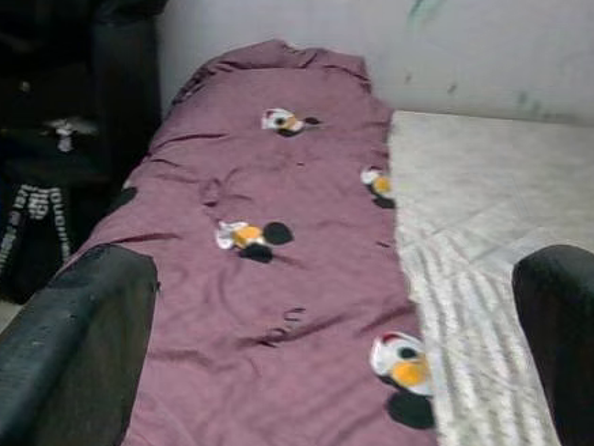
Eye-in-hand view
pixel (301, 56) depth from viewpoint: 1345 millimeters
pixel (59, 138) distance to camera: 1172 millimeters
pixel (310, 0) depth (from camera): 1336 millimeters
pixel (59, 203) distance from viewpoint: 1142 millimeters
